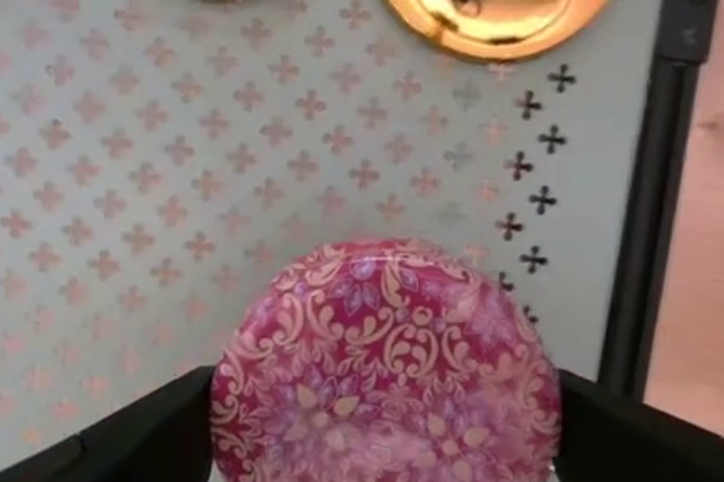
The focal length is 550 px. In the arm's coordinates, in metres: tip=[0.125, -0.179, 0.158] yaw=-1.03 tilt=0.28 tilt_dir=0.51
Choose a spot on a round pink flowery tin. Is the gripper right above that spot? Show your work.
Round pink flowery tin: pixel (385, 408)
Where the gripper would land: (387, 392)
Offset right in the picture ≈ -0.002 m
Offset up in the picture ≈ 0.002 m
Picture right, in the arm's axes = (cos(yaw), sin(yaw)) = (cos(-1.03), sin(-1.03)) = (0.515, -0.857)
Picture up, in the arm's axes = (-sin(yaw), cos(yaw)) = (0.857, 0.515)
Move = offset right · picture right + offset up · picture up = -0.002 · (0.515, -0.857) + 0.002 · (0.857, 0.515) = (0.001, 0.003) m
Goal = tip + move = (0.125, -0.179) + (0.001, 0.003) = (0.126, -0.176) m
Length of the move = √(0.001² + 0.003²) = 0.003 m
Lined up (within 0.02 m)? 0.003 < 0.02, so yes
